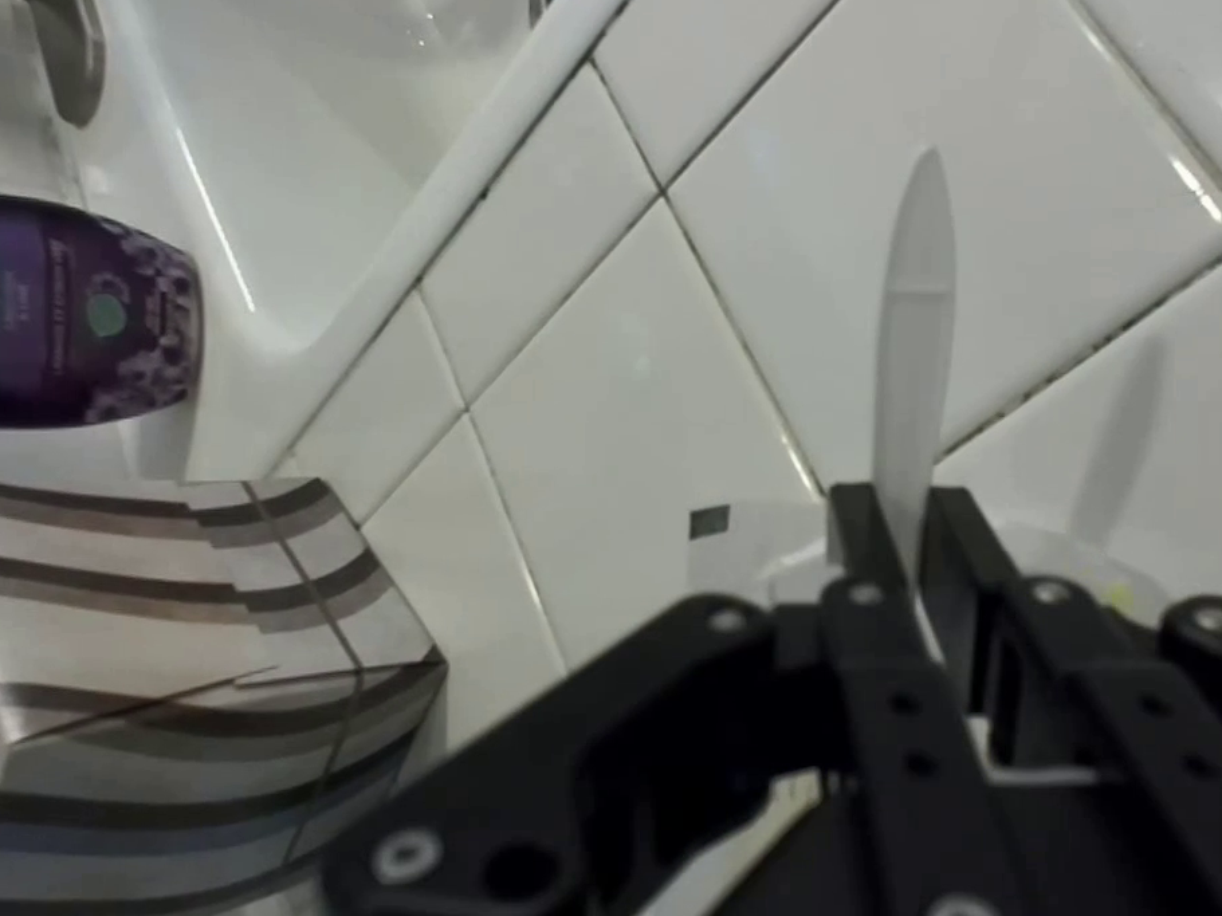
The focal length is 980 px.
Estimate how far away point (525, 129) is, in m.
0.330
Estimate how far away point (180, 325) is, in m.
0.474
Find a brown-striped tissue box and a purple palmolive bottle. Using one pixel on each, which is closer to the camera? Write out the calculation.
Brown-striped tissue box: pixel (162, 702), depth ≈ 28.1 cm
Purple palmolive bottle: pixel (28, 310), depth ≈ 42.7 cm
Depths: 28.1 < 42.7
Closer to the camera: brown-striped tissue box
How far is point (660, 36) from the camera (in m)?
0.290
